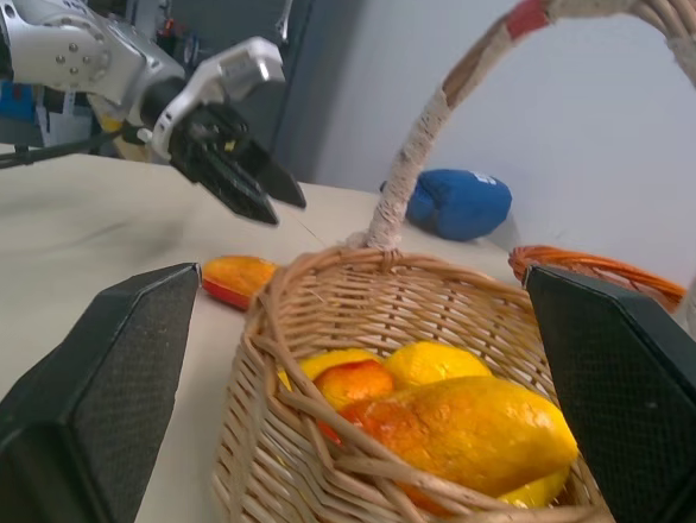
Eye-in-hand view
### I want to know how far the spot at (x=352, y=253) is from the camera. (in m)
0.289 meters

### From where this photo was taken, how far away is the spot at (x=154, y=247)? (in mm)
423 millimeters

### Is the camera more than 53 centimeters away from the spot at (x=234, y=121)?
nope

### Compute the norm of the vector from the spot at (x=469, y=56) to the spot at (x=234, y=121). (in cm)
18.9 centimeters

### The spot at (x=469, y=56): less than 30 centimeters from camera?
yep

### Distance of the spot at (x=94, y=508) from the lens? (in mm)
58 millimeters

